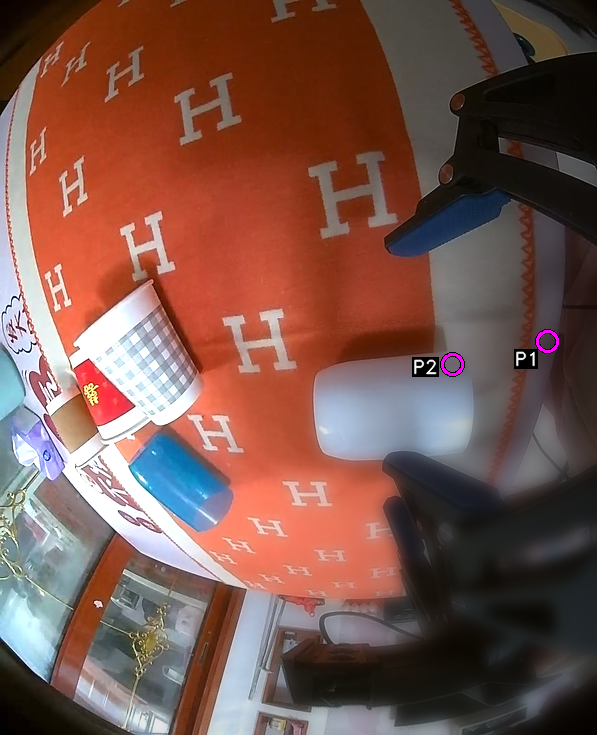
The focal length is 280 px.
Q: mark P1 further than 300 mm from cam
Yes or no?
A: no
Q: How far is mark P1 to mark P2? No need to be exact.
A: approximately 102 mm
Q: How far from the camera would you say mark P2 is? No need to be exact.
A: approximately 154 mm
